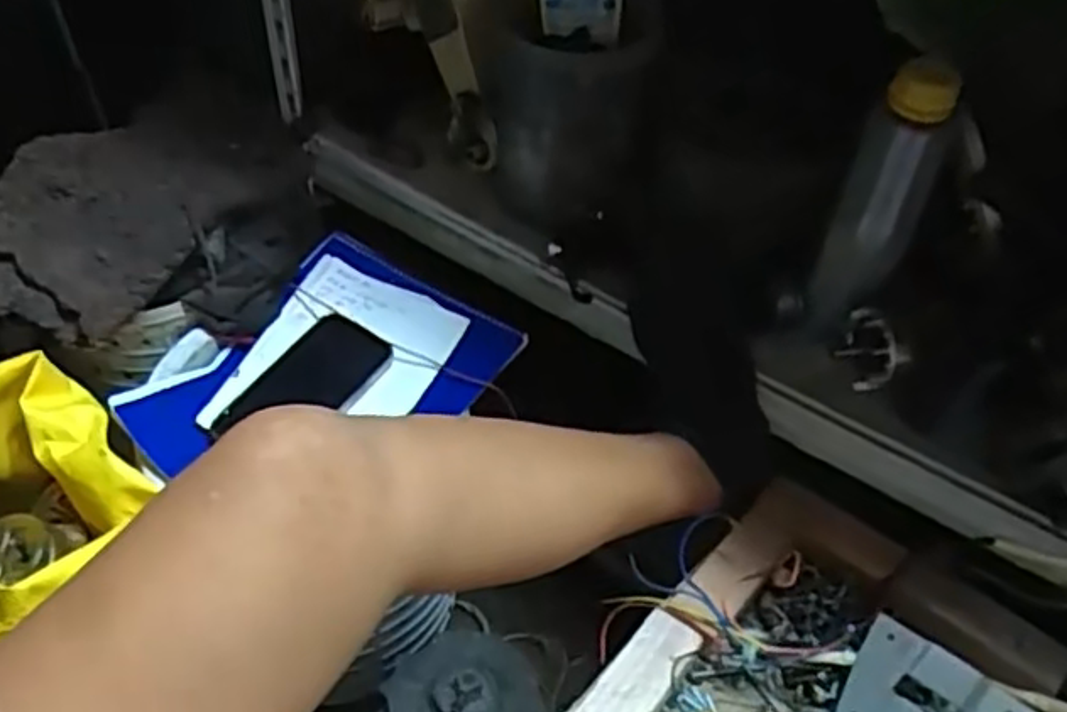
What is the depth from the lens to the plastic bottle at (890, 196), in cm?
69.4
